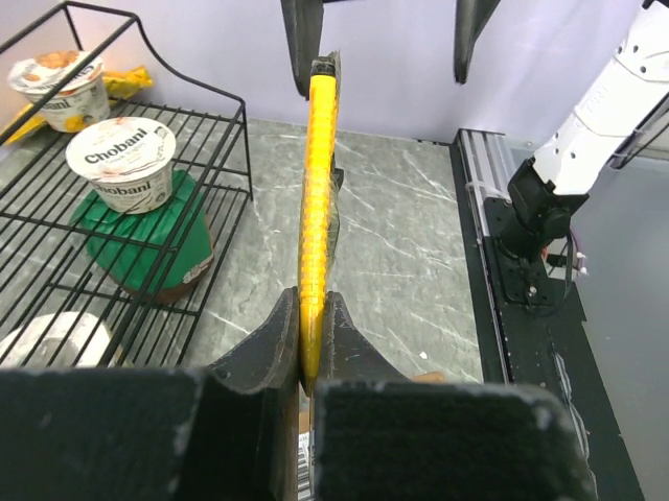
**Question:** What is the distance between the camera and the point at 345,327? [mm]
**Answer:** The camera sees the point at 345,327 at a depth of 106 millimeters.

**Question:** Where along the depth axis is the point at 285,71, counting from the camera? [mm]
**Answer:** Looking through the camera, the point at 285,71 is about 717 millimeters away.

**Question:** Which is the more faraway one, the point at 190,20 or the point at 528,124?
**Answer:** Comparing the point at 190,20 with the point at 528,124, the object at greater depth is the point at 528,124.

